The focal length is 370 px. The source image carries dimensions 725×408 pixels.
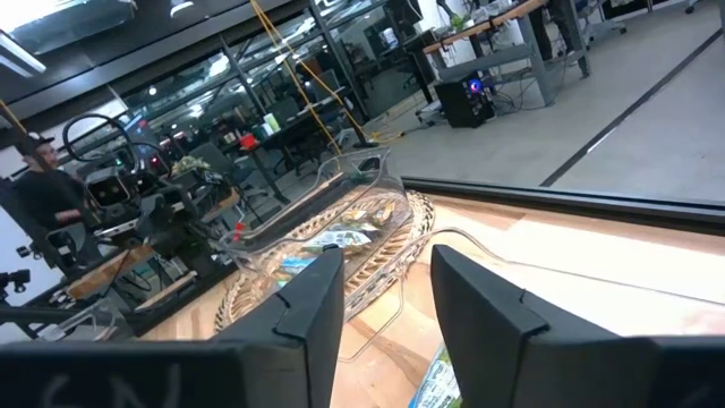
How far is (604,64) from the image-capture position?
3504 millimetres

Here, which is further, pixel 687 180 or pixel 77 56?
pixel 77 56

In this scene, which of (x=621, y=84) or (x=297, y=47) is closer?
(x=621, y=84)

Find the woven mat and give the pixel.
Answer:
(250, 300)

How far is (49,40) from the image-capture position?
11.869 feet

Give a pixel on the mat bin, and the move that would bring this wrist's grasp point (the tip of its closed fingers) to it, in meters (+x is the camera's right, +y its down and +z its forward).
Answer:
(339, 186), offset (-0.058, -0.052, 0.730)

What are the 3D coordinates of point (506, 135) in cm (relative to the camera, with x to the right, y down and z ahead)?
(125.1, -56.0, 314.9)

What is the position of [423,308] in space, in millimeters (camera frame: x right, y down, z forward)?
(63, 109, 373)

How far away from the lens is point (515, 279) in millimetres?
346

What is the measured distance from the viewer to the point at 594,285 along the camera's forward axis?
0.297 m

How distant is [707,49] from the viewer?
2.704 metres

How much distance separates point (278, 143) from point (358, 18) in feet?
6.490

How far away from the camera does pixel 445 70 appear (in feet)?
12.521

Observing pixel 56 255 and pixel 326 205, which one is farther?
pixel 326 205

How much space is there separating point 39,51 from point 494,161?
4.468 m

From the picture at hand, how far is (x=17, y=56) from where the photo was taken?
3.392 meters

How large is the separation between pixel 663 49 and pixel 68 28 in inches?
217.76

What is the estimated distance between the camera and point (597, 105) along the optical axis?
108.55 inches

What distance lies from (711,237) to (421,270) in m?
0.255
